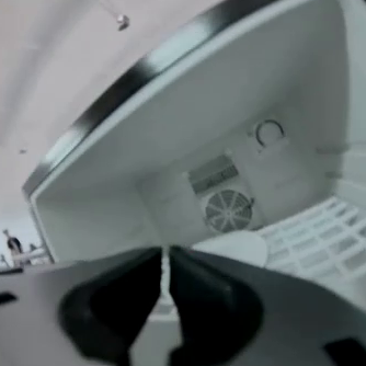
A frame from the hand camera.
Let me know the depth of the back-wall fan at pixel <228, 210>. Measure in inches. Estimated at 10.7 in.
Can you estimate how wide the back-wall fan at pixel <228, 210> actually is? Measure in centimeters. 8.0 cm
